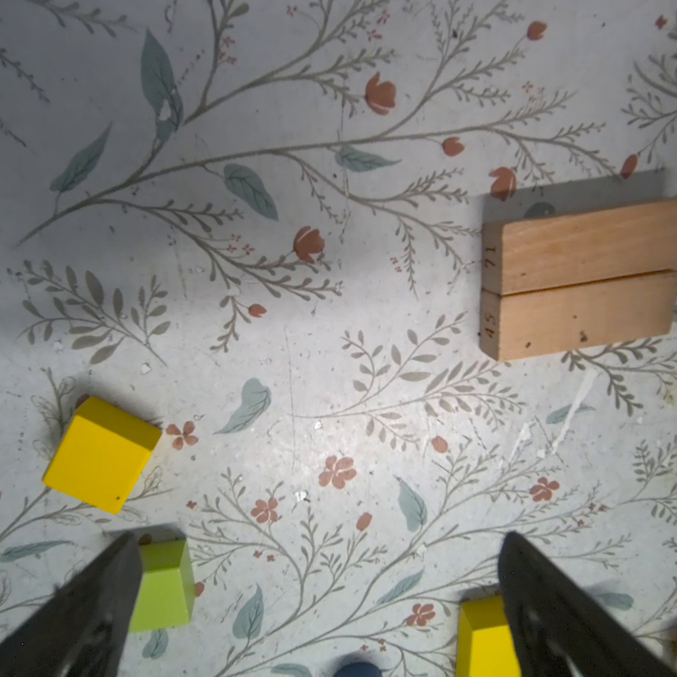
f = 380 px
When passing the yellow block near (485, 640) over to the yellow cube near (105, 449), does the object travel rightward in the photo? no
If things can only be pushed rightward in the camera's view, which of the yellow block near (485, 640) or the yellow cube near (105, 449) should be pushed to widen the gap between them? the yellow block
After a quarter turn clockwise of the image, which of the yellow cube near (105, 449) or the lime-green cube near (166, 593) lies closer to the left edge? the lime-green cube
